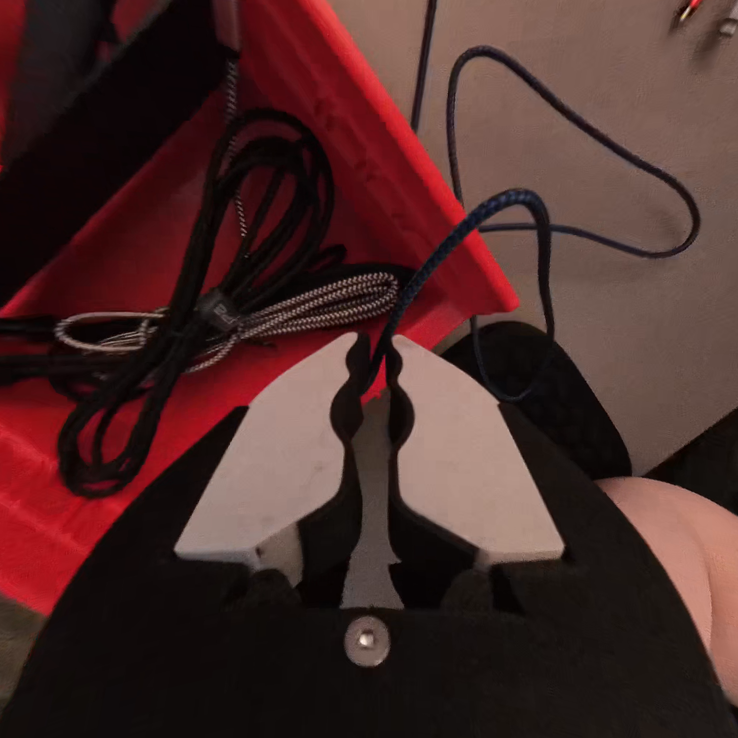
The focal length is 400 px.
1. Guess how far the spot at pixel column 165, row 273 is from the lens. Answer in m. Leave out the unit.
0.210
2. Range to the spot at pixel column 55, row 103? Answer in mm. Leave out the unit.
157
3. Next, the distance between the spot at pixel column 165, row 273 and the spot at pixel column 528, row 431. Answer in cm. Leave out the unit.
19.8
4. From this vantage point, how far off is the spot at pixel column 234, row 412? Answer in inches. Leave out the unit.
3.7
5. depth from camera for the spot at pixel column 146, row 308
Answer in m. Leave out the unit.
0.214
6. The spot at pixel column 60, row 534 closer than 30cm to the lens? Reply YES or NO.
YES
